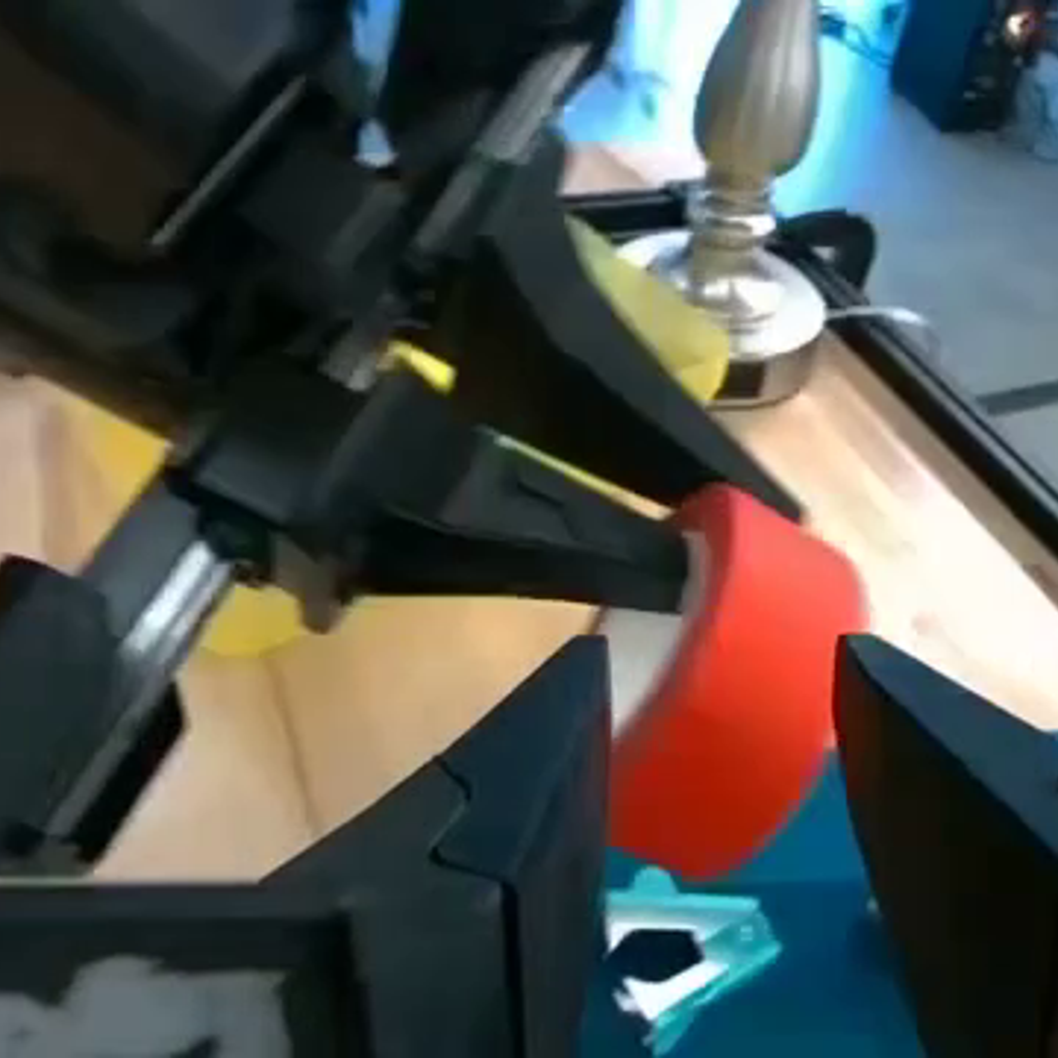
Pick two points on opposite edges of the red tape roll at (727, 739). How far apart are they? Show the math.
Actual size ≈ 5.8 cm
Opposite edges: (688, 877), (781, 518)
Size in the image = √((781 − 688)² + (877 − 518)²) = 371 px
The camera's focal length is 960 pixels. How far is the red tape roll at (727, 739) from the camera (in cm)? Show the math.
Distance from the camera = focal length × actual size / size in the image = 960 × 5.8 / 371 = 15.0 cm
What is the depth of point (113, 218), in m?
0.121
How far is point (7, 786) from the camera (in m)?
0.104
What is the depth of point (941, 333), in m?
2.234
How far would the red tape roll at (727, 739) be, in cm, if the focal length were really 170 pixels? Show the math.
Distance from the camera = focal length × actual size / size in the image = 170 × 5.8 / 371 = 2.7 cm
